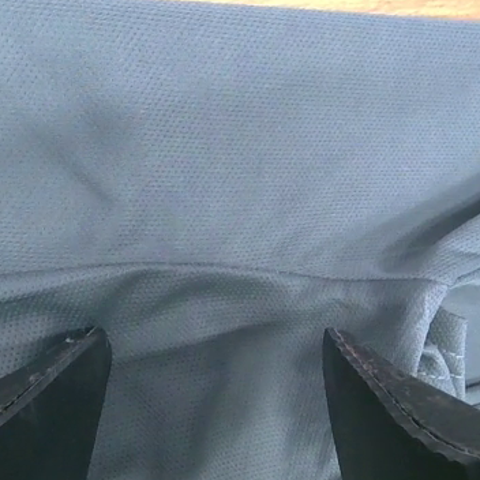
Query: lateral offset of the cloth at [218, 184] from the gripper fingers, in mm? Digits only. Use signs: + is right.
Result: +1
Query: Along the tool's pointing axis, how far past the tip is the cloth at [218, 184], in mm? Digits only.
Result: 41
